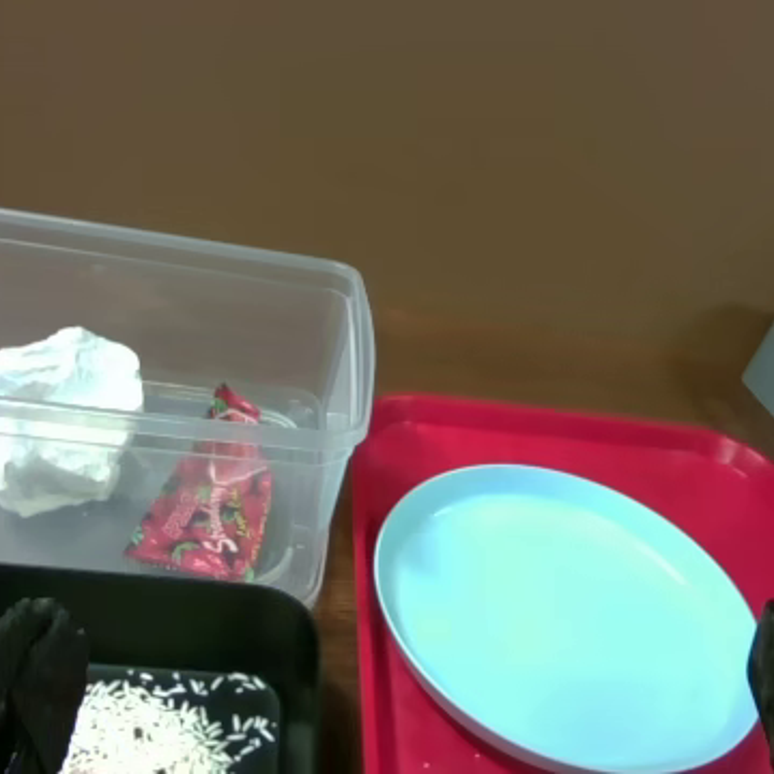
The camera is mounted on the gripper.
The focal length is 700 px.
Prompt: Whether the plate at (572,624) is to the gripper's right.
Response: Yes

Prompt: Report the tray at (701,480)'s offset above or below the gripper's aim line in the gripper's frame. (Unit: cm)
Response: 19.5 centimetres down

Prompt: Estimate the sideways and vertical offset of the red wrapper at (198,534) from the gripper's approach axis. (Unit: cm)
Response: 10.1 centimetres left, then 12.9 centimetres down

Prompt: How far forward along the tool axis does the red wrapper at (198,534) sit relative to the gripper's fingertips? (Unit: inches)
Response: ~7.4 inches

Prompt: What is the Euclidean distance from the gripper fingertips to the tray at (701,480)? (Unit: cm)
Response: ~43.1 centimetres

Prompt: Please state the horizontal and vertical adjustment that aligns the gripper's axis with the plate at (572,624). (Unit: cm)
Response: 7.5 centimetres right, then 17.8 centimetres down

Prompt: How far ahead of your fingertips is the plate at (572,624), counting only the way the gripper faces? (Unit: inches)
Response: ~7.1 inches

